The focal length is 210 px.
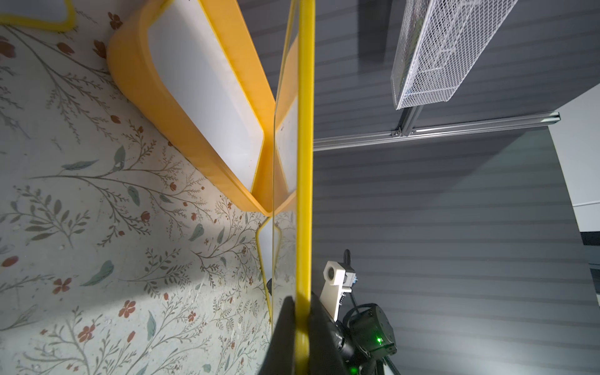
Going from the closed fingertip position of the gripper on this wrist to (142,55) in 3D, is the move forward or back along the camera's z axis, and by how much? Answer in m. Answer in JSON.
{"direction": "forward", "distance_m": 0.089}

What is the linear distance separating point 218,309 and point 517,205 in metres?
0.973

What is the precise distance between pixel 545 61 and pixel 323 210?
74.0 centimetres

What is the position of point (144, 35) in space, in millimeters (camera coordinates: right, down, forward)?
(-137, -125, 185)

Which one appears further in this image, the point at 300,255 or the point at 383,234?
the point at 383,234

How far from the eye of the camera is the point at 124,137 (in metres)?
0.232

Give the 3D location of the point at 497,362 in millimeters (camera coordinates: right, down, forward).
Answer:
(627, 519, 664)

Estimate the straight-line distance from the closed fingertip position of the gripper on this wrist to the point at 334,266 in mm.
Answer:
278

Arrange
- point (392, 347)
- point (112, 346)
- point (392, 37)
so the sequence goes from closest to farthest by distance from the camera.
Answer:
1. point (112, 346)
2. point (392, 347)
3. point (392, 37)

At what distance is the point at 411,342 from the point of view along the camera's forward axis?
0.731 m

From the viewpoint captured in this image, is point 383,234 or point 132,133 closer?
point 132,133

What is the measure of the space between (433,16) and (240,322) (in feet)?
1.909

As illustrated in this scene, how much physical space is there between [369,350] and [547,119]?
96.8 centimetres

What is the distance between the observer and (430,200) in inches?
31.37

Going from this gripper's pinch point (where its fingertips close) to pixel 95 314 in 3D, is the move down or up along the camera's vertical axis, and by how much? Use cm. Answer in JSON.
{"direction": "down", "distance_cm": 6.2}

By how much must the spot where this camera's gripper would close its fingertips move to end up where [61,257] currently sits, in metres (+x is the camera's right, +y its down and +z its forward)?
(-0.203, 0.006, 0.083)

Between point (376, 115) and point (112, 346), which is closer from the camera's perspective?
point (112, 346)

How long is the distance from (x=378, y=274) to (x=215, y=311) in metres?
0.629

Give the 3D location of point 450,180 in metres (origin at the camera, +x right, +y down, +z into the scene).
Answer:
(0.569, -0.024, 0.791)

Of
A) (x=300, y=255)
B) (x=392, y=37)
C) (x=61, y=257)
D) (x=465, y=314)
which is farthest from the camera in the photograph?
(x=465, y=314)

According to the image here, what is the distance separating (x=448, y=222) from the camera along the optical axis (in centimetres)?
76.8

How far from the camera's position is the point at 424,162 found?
2.706ft

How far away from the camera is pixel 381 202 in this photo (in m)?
0.840

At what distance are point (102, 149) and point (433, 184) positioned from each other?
92.5 centimetres

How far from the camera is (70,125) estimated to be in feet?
0.618

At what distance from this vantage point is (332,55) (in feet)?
1.666

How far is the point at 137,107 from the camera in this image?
239 mm
